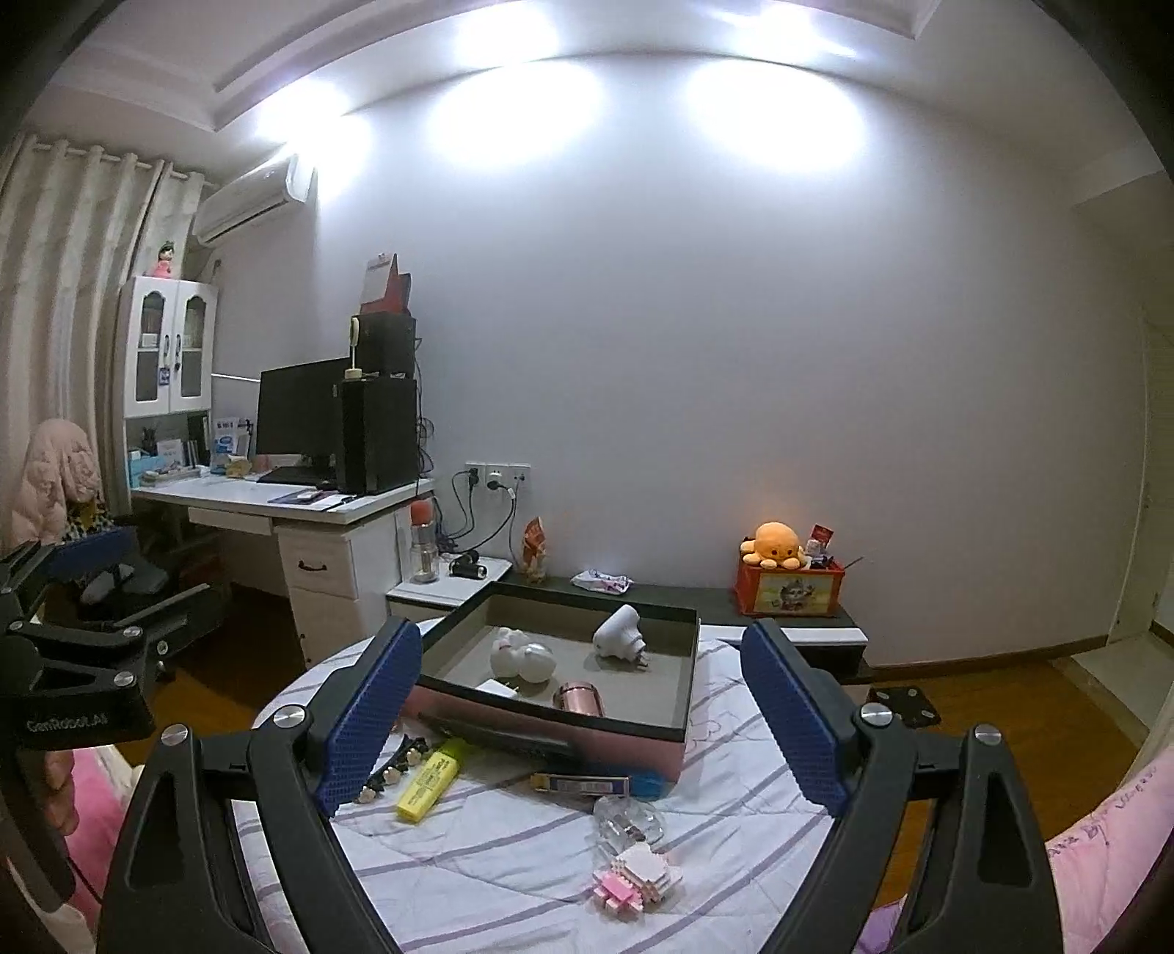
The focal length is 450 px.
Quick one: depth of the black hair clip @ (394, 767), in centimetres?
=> 30.6 centimetres
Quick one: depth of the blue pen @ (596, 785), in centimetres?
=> 29.3 centimetres
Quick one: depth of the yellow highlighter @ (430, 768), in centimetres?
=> 30.8 centimetres
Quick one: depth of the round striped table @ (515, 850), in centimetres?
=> 24.6 centimetres
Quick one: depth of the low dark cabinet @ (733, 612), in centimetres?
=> 131.5 centimetres
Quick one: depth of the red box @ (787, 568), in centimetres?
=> 122.7 centimetres
